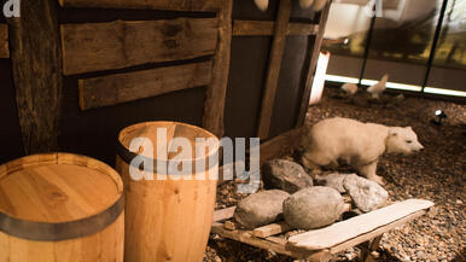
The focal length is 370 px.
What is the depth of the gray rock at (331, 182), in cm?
363.3
